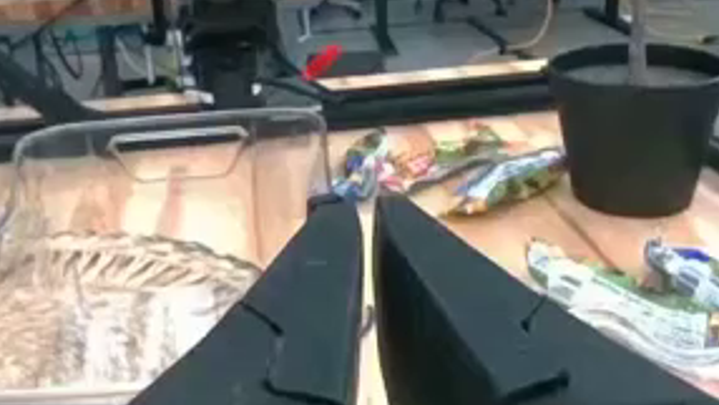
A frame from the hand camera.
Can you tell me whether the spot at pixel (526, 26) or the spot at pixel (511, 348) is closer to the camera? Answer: The spot at pixel (511, 348).
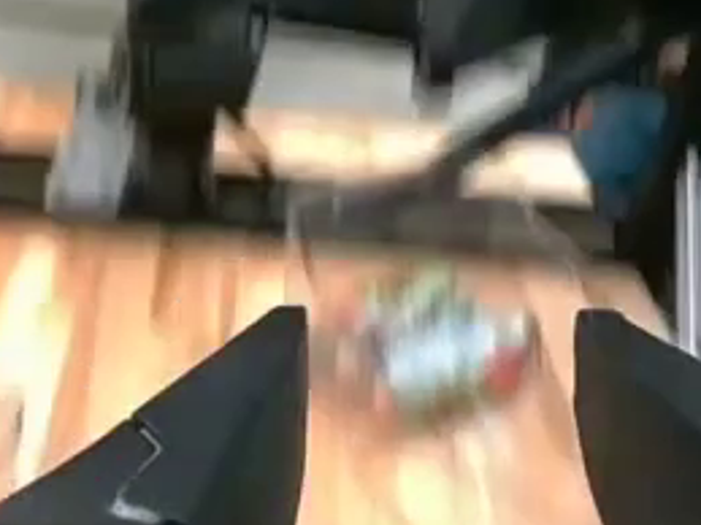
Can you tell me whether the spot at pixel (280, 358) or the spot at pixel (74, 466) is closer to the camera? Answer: The spot at pixel (74, 466).
